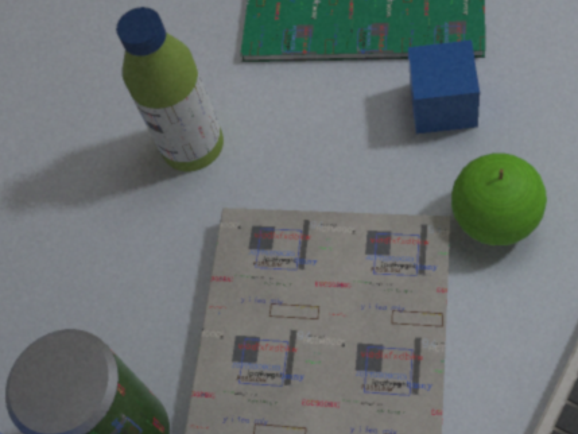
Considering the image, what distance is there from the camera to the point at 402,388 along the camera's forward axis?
1.947ft

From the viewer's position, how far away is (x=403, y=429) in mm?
582

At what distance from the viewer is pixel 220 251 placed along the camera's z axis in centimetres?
65.7

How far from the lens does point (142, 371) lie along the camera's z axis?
647 millimetres

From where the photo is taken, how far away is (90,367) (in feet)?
1.712

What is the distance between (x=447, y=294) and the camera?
0.640m

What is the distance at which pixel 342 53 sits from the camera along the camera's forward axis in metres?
0.735

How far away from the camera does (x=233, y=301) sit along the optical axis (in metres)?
0.638

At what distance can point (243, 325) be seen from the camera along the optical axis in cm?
62.9
